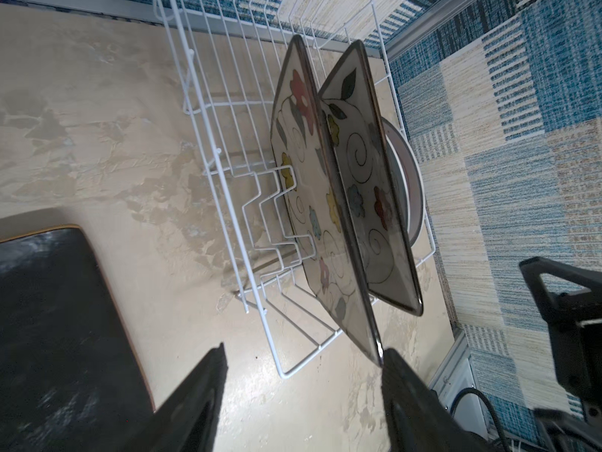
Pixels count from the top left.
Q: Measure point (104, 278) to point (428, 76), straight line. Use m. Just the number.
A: 0.731
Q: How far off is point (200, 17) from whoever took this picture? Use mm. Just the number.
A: 340
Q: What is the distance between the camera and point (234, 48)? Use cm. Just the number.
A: 36.9
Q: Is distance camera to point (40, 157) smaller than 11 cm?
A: no
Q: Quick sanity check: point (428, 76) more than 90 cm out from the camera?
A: no
